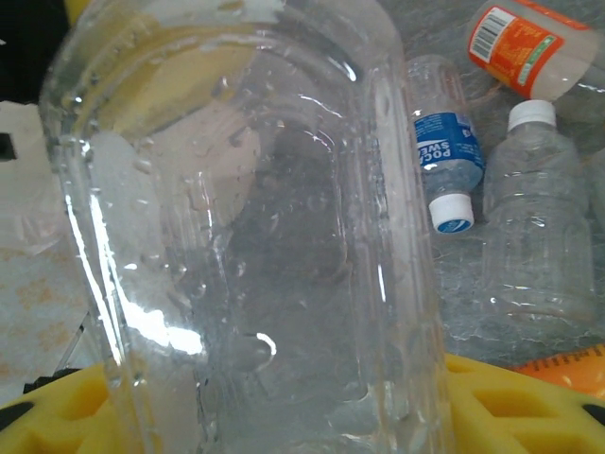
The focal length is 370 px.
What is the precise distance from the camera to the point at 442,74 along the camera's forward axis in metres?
0.31

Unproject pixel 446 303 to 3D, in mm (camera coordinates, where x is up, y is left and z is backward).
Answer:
(-64, -113, -298)

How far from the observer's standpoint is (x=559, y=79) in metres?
0.27

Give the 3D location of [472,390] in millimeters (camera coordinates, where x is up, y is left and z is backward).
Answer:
(-30, -30, -67)

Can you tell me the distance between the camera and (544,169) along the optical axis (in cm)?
24.5

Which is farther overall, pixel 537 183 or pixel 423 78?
pixel 423 78

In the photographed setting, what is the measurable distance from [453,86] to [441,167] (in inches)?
3.12

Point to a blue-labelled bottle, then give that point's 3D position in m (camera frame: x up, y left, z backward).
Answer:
[444, 161], at (0.048, -0.106, -0.282)

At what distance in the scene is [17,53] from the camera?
0.12 m

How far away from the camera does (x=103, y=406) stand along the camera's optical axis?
6.3cm

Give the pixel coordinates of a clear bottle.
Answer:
(254,235)

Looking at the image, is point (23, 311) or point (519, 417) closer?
point (519, 417)

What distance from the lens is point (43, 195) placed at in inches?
14.33

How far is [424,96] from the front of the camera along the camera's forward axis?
313 millimetres

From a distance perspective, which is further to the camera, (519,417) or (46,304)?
(46,304)

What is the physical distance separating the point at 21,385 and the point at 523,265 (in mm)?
805

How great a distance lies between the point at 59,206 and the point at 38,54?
0.31 meters

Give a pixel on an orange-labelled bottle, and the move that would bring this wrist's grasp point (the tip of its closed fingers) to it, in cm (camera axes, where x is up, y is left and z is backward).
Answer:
(529,43), offset (17.1, -16.7, -18.1)

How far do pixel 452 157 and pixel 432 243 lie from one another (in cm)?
8.1

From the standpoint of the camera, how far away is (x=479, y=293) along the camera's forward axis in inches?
11.22
